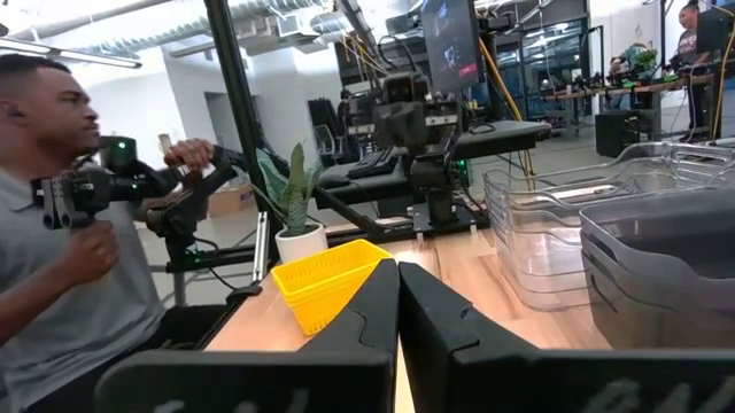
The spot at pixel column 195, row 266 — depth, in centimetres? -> 87.9 centimetres
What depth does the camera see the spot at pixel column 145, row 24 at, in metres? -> 4.081 metres
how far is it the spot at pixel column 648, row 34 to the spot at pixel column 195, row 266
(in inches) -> 214.2 inches
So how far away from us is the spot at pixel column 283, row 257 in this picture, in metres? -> 0.724 metres
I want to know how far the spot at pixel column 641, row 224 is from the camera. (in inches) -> 15.1 inches
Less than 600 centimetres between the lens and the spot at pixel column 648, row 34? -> yes
